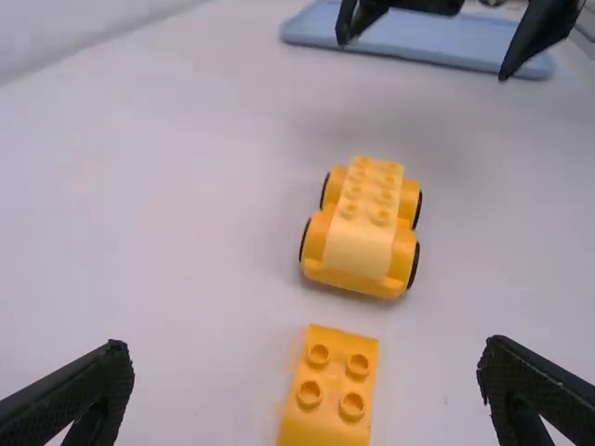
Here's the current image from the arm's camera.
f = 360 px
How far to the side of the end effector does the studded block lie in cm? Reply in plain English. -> The left/right gap between the gripper fingers and the studded block measures 0.9 cm right.
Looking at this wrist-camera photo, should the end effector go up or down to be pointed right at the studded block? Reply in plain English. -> Seen from the hand camera, aiming at the studded block calls for a shift down.
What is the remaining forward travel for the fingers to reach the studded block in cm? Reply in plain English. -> Moving straight along its axis, the tool tip reaches the level of the studded block after 2.6 cm.
